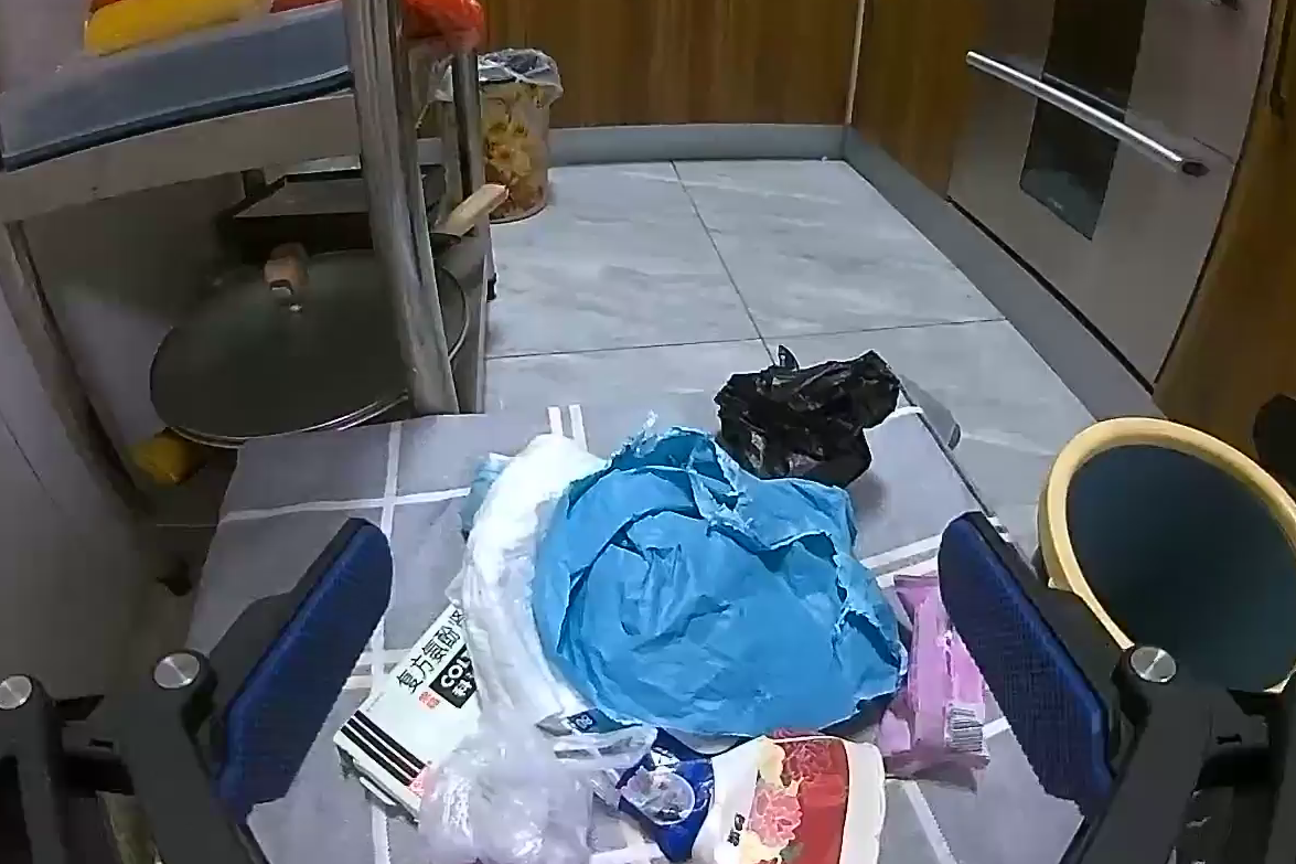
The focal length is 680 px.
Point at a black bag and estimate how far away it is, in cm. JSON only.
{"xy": [806, 414], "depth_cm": 39.4}
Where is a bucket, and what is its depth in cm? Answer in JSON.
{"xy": [1188, 564], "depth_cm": 42.8}
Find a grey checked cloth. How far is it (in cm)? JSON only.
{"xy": [316, 840], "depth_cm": 22.0}
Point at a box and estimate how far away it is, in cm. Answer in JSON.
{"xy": [420, 703], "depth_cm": 27.3}
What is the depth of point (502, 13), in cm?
132.1
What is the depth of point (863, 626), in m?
0.30
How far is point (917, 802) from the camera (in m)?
0.25
